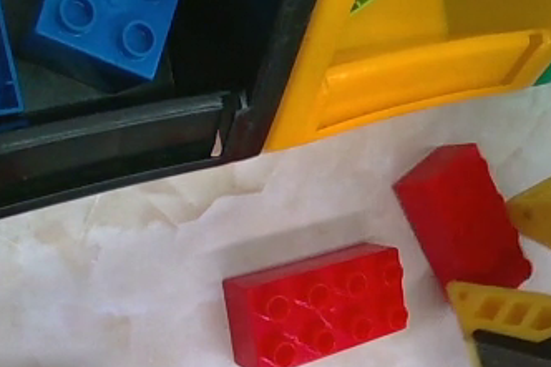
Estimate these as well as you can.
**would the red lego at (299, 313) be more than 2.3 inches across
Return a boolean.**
false

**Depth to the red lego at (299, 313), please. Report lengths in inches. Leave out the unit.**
8.8

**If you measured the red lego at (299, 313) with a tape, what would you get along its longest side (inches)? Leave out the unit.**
2.6

